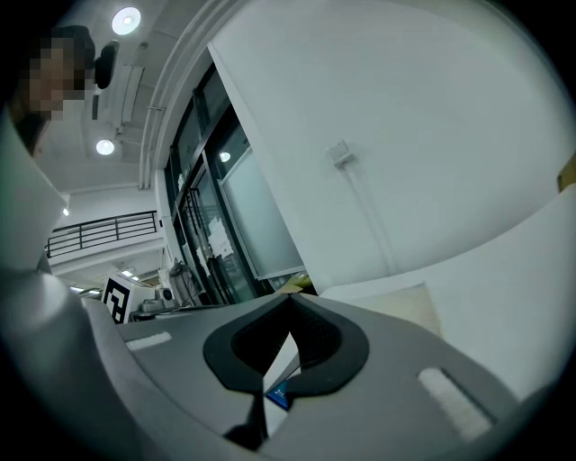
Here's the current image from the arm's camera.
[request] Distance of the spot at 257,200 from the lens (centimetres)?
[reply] 124cm
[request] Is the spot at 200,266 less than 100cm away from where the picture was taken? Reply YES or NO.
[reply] NO
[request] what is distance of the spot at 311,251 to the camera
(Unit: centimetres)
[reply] 61cm
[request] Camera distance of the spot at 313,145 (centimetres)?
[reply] 54cm
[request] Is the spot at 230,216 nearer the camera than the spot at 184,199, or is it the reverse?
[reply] the spot at 230,216
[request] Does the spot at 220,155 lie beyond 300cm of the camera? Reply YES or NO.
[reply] NO
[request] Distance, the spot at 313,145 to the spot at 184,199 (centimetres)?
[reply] 269cm
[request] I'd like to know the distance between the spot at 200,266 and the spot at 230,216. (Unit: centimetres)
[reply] 158cm
